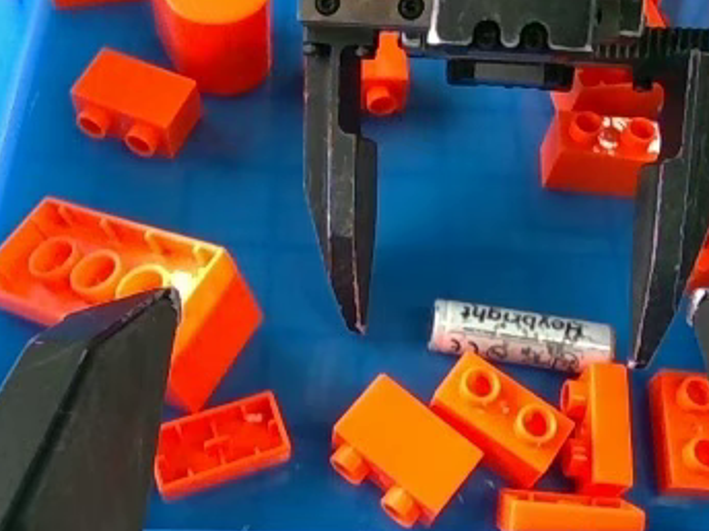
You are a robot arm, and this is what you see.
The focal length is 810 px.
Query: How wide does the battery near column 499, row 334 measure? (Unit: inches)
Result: 0.5 inches or so.
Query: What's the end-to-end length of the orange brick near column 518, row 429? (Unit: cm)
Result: It's 2.9 centimeters long.
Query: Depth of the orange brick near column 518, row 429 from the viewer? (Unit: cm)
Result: About 17.4 centimeters from the camera.
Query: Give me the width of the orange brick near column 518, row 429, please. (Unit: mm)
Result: Best guess: 17 millimeters.
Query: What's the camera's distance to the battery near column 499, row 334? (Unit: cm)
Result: Close to 19.4 centimeters.
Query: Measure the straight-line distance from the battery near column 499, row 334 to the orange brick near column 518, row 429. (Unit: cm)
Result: That's roughly 2.7 centimeters.
